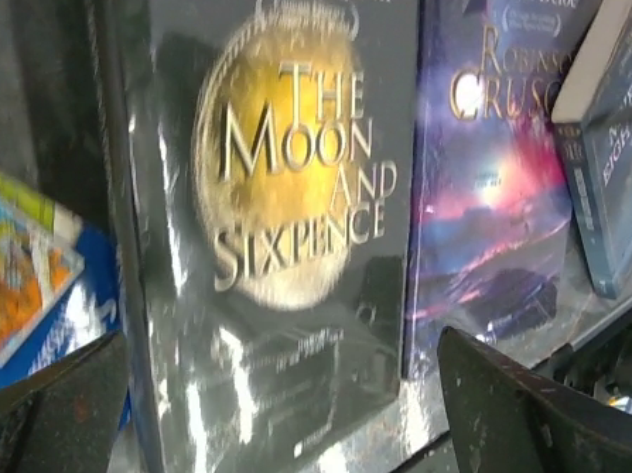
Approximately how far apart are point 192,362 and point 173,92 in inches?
3.31

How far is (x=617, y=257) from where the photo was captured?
0.415 metres

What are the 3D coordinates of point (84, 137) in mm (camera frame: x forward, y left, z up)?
(185, 78, 33)

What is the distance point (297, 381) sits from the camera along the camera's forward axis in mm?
220

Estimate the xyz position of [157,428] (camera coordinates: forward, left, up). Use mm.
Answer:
(173, 51, -62)

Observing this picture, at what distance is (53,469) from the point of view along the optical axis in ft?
0.317

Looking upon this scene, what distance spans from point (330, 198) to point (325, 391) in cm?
8.4

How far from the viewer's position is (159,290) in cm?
16.5

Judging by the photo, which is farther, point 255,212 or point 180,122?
point 255,212

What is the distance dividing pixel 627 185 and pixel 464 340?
322 mm

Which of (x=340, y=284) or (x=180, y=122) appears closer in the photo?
(x=180, y=122)

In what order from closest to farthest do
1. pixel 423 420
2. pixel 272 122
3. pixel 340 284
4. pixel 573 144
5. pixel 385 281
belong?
pixel 272 122
pixel 340 284
pixel 385 281
pixel 573 144
pixel 423 420

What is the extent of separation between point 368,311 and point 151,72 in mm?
146

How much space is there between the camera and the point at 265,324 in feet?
0.659

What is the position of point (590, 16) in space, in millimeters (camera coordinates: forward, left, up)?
(334, -158, 127)

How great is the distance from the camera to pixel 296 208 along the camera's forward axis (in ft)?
0.673

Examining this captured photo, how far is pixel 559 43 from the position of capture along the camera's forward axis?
12.48 inches

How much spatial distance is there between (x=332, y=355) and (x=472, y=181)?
0.395ft

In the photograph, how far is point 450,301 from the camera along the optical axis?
300 millimetres

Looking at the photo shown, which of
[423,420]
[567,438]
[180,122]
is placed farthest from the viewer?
[423,420]

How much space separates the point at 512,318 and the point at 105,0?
29.1 centimetres

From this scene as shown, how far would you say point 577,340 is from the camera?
458 mm

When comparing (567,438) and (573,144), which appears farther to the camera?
(573,144)
